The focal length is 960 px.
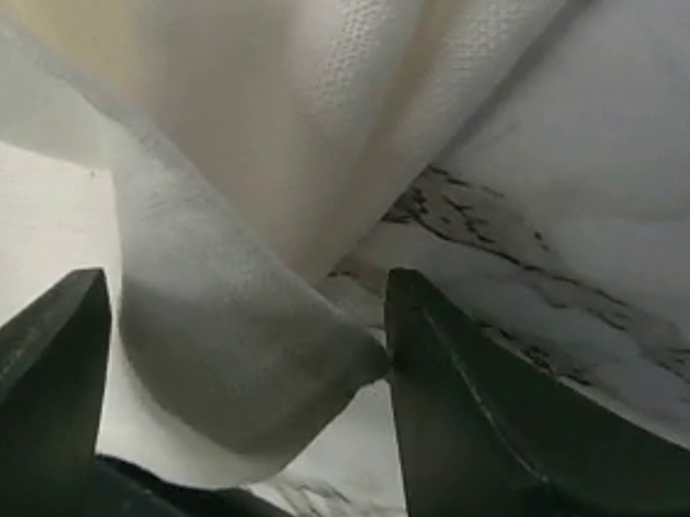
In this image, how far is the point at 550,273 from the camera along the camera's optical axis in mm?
142

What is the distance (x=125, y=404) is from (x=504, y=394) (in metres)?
0.069

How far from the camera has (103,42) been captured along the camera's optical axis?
131 millimetres

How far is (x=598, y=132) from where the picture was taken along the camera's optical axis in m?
0.127

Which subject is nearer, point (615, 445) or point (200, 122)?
point (615, 445)

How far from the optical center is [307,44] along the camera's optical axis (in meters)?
0.119

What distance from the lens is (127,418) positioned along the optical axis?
0.477 ft

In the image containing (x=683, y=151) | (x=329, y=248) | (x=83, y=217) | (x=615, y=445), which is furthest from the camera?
(x=83, y=217)

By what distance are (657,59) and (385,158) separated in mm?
38

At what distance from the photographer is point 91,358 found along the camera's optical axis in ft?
0.426

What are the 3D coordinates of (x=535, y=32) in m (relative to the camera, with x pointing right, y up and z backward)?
(0.024, 0.029, -0.121)

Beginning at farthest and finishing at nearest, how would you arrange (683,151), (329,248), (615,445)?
(329,248) → (683,151) → (615,445)

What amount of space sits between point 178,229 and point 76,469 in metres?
0.034

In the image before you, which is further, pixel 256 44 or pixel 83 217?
pixel 83 217

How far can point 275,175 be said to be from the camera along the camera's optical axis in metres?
0.129

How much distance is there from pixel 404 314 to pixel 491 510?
0.053 m

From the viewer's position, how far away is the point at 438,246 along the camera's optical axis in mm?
151

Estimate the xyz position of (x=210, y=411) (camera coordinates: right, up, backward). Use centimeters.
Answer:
(-2.0, -2.2, -13.9)

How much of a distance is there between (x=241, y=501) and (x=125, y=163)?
0.125m

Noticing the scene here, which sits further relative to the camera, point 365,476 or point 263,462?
point 365,476

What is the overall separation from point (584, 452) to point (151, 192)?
0.059 meters

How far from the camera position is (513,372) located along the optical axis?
10.3 cm

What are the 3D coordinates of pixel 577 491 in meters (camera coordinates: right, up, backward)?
(0.016, -0.016, -0.069)
